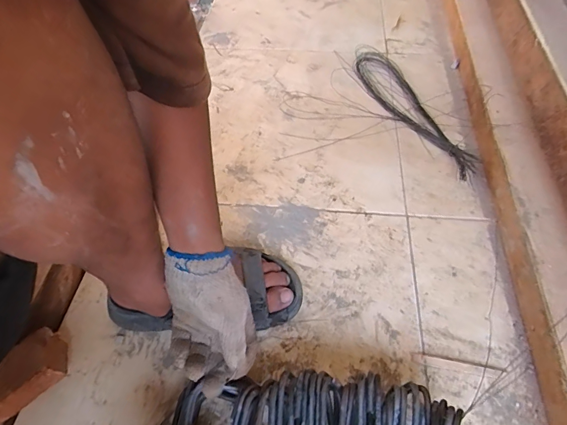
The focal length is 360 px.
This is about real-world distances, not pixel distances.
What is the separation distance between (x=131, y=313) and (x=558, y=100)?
2.325 feet

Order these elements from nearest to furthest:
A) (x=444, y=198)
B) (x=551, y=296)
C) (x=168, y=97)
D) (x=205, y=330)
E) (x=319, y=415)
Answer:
(x=168, y=97), (x=319, y=415), (x=205, y=330), (x=551, y=296), (x=444, y=198)

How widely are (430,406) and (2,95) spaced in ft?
1.391

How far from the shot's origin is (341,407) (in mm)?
366

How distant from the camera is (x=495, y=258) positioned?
21.73 inches

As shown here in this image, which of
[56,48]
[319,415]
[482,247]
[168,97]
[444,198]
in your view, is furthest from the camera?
[444,198]

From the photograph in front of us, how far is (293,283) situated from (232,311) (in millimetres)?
168

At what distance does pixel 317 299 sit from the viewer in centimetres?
52.3

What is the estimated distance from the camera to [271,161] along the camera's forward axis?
68.8 cm

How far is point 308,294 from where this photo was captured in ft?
1.728

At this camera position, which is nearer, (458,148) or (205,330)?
(205,330)

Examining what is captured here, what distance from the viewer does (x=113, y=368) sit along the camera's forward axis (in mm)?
475

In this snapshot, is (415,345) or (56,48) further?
(415,345)

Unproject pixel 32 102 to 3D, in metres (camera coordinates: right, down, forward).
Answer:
(-0.113, -0.050, 0.164)

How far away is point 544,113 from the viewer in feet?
1.912

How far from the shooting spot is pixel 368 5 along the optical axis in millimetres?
1058

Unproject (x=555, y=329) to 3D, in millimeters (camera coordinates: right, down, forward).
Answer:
(308, 133, 411)

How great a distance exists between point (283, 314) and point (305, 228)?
6.25 inches

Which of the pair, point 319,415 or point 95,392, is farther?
point 95,392

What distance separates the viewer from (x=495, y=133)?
62.5cm

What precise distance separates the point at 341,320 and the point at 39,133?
16.83 inches

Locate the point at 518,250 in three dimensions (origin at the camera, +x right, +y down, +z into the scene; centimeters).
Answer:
(32.9, 5.3, 50.8)

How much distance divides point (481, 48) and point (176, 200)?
799mm
